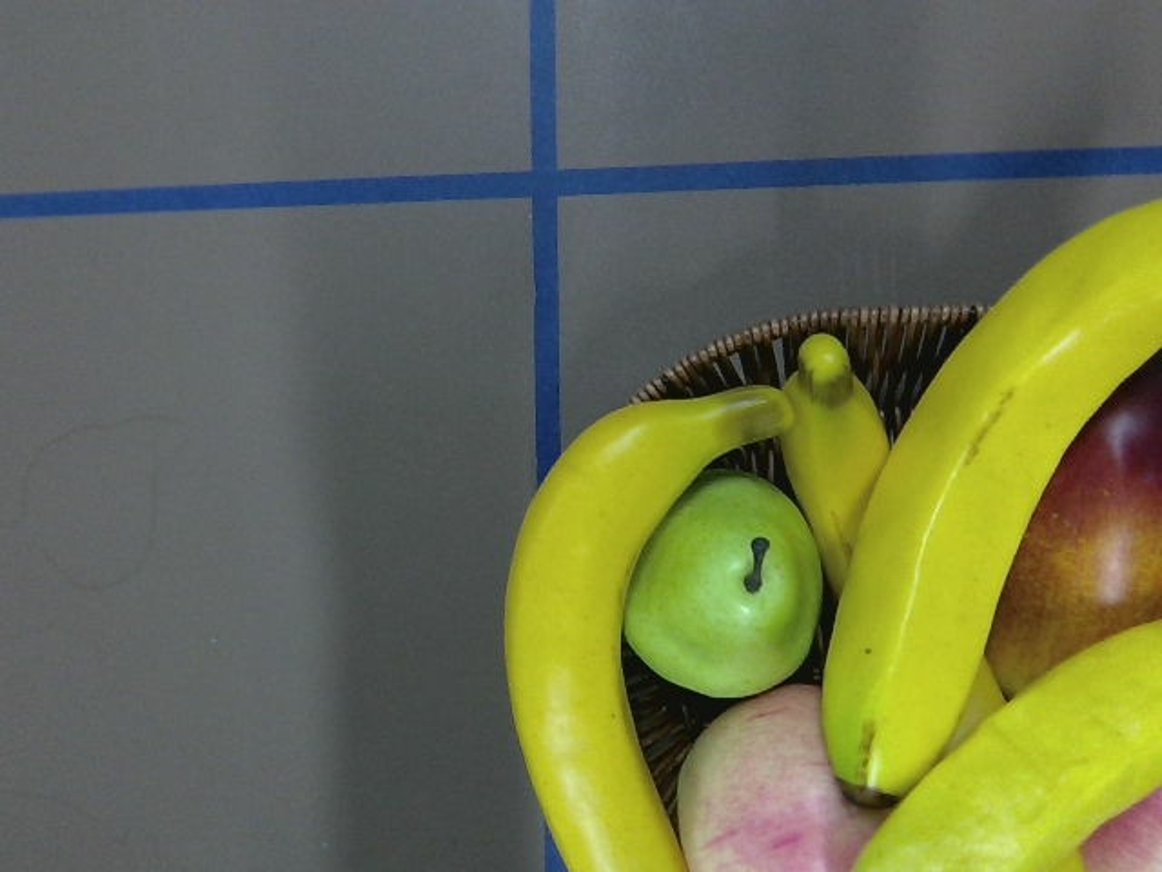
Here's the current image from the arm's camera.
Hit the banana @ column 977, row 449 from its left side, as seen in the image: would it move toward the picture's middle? No
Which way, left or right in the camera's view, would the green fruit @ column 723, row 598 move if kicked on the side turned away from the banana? Right
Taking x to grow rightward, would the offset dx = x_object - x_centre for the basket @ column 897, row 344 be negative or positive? Positive
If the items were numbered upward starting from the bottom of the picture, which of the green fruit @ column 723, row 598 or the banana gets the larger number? The banana
